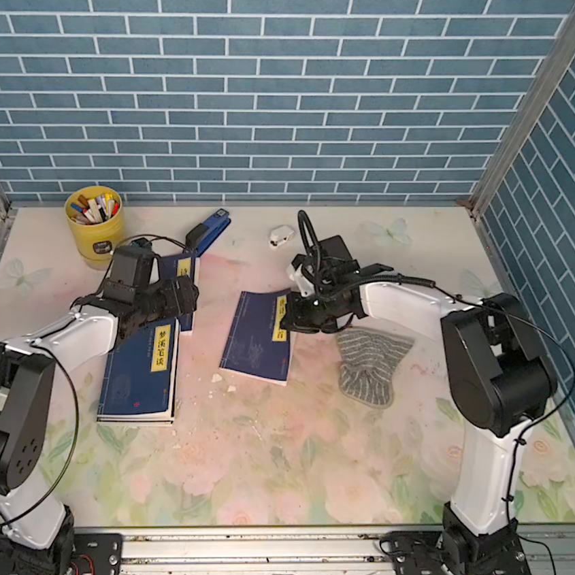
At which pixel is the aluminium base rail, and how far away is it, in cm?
(278, 564), 76.8 cm
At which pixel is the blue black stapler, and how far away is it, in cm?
(201, 236), 112.2 cm
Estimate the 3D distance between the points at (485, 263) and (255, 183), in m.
0.56
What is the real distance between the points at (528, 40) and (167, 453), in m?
1.01
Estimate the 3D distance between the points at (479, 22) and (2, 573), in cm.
121.2
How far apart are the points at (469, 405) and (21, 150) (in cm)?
102.2
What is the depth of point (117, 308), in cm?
70.3
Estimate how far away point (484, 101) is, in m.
1.05
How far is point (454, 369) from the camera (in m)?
0.55
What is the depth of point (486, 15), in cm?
91.6
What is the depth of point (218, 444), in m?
0.87
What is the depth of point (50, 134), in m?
1.11
